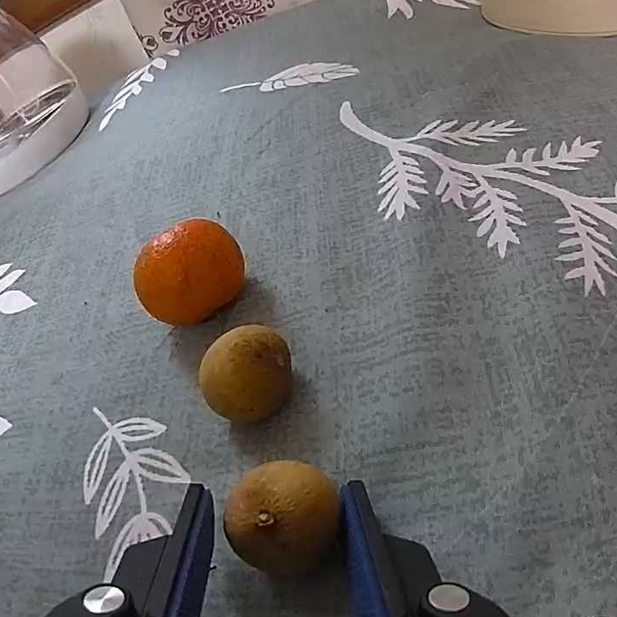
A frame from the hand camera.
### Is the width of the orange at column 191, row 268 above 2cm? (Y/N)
Y

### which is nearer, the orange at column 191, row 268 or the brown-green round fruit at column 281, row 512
brown-green round fruit

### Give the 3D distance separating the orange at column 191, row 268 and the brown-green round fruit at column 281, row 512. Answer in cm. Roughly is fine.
9

